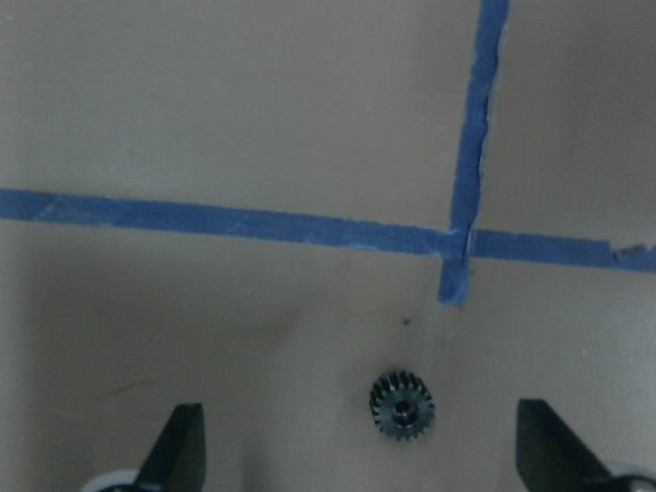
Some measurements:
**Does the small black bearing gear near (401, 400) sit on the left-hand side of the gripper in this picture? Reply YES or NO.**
NO

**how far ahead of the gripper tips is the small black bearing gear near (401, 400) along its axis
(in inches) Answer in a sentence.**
Along where the gripper points, the separation between its tips and the small black bearing gear near (401, 400) is 0.8 in.

